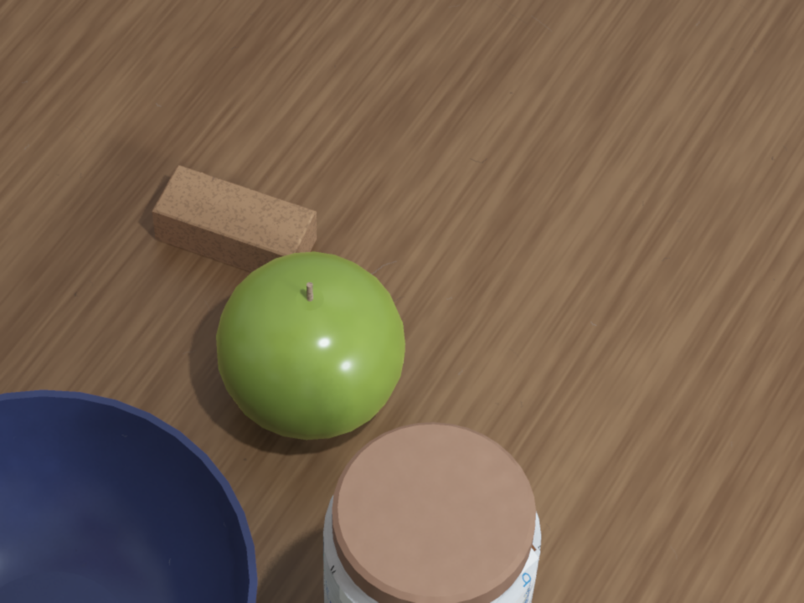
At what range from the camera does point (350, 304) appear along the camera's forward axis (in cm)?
87.3

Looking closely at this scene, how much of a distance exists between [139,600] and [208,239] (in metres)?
0.169

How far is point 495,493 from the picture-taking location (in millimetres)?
772

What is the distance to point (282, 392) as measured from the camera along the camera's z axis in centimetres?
86.9

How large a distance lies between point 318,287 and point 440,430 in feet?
0.373

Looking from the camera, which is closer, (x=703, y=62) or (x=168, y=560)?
(x=168, y=560)

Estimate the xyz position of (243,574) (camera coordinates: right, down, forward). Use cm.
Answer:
(-6.0, 10.3, 82.6)

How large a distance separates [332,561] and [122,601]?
0.429ft

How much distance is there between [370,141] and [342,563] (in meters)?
0.288

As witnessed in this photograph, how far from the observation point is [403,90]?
3.347 feet

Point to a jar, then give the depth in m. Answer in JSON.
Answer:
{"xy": [431, 522], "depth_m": 0.765}

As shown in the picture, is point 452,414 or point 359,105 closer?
point 452,414

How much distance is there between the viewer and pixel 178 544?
0.866 meters

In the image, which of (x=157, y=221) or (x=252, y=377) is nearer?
(x=252, y=377)

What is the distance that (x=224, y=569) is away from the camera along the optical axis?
0.844m

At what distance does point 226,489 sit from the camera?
2.739 feet

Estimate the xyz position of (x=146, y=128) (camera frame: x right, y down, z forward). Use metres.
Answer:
(-0.116, -0.079, 1.004)

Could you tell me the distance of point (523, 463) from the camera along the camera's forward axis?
91.5 centimetres
